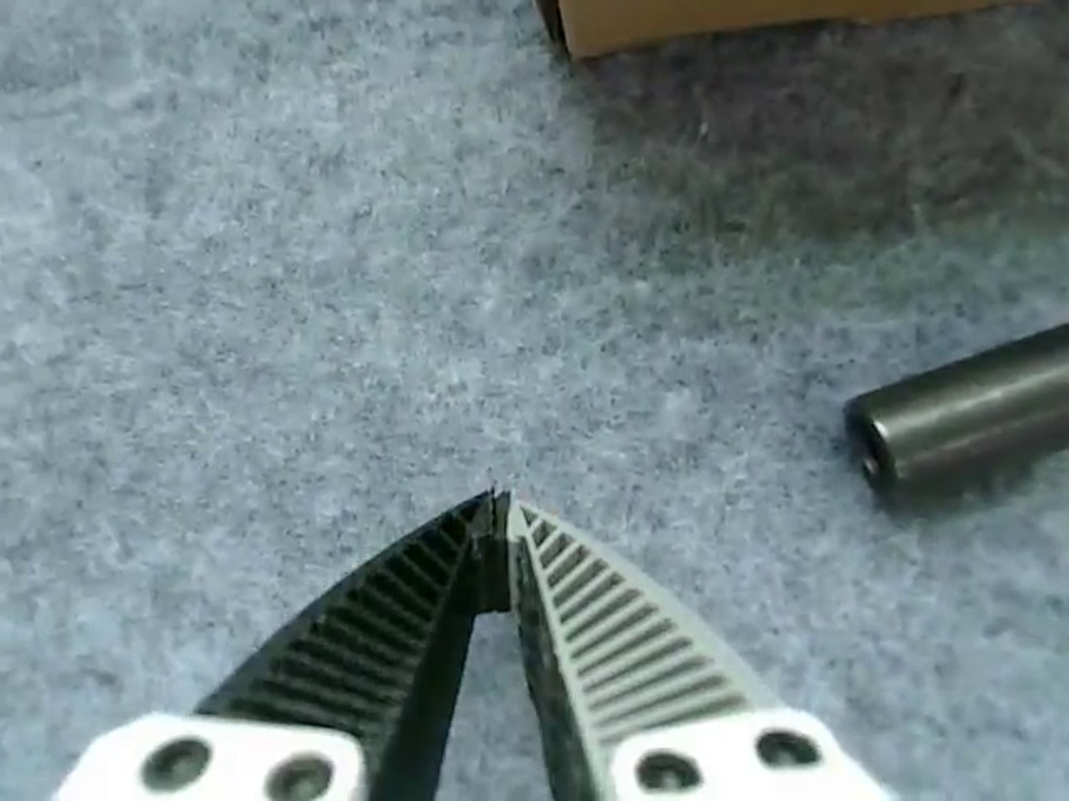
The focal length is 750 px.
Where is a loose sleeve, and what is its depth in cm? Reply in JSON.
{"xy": [971, 416], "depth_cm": 11.0}
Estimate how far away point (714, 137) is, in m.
0.132
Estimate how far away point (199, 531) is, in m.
0.142
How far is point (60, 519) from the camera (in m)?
0.146
